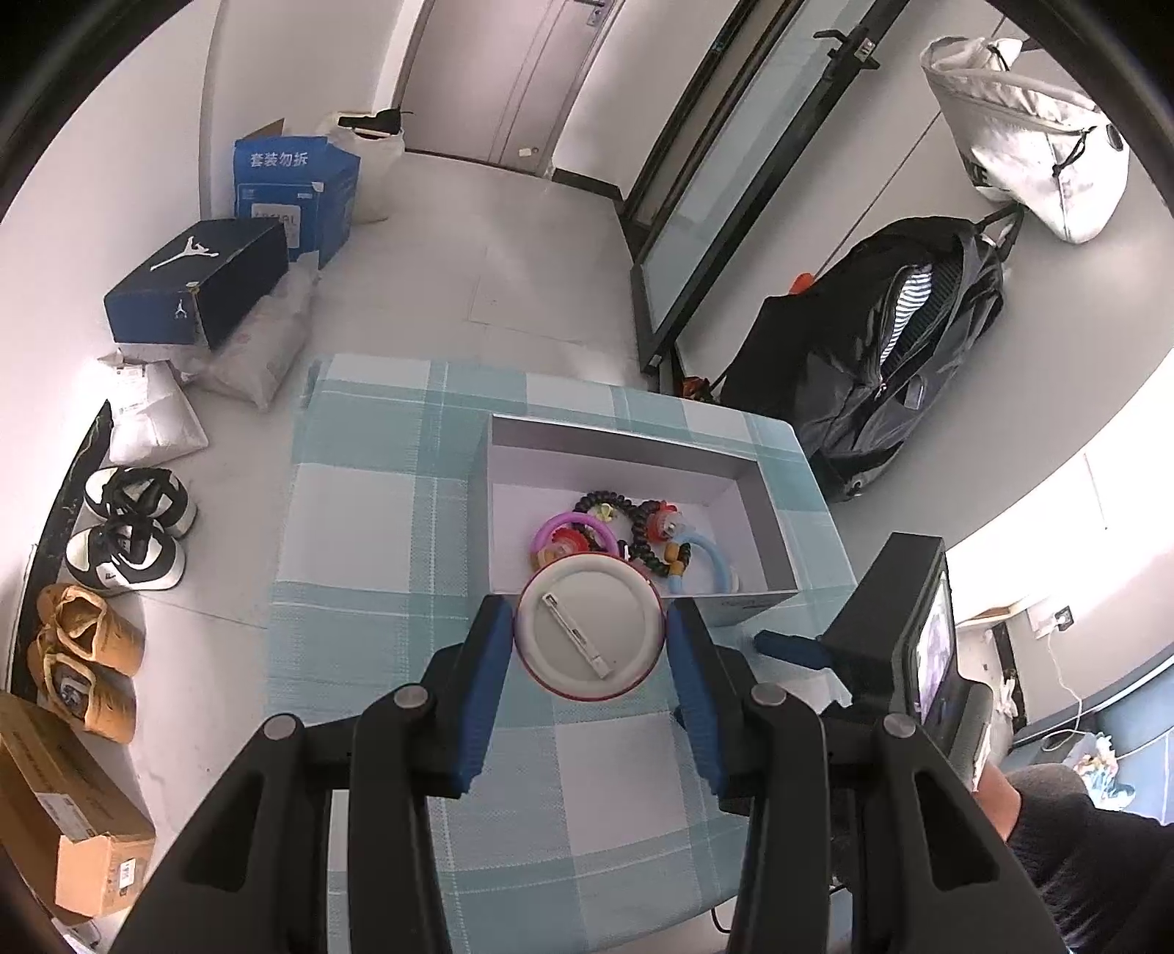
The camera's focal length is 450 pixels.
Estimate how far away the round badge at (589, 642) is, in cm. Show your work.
Real size ≈ 4.1 cm
Edge pixels: (589, 553), (589, 700)
Size in the image = 700 - 553 = 147 px
Distance = focal length · real size / size in the image = 450 · 4.1 / 147 = 12.6 cm
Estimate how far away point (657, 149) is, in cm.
148.6
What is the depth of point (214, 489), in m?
0.56
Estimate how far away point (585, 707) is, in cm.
22.7
